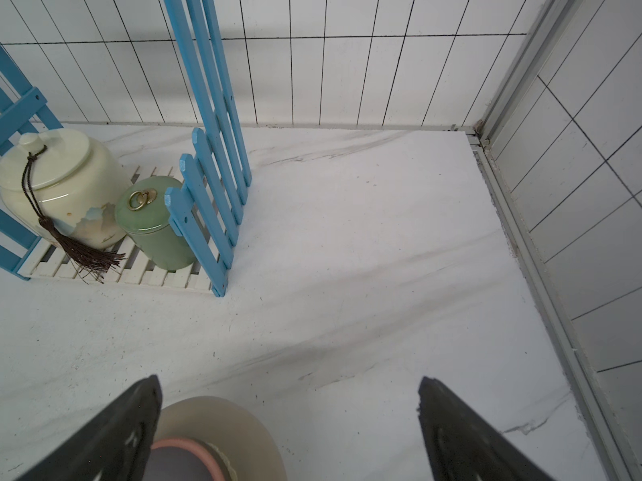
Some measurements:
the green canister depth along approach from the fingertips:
21cm
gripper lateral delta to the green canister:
16cm left
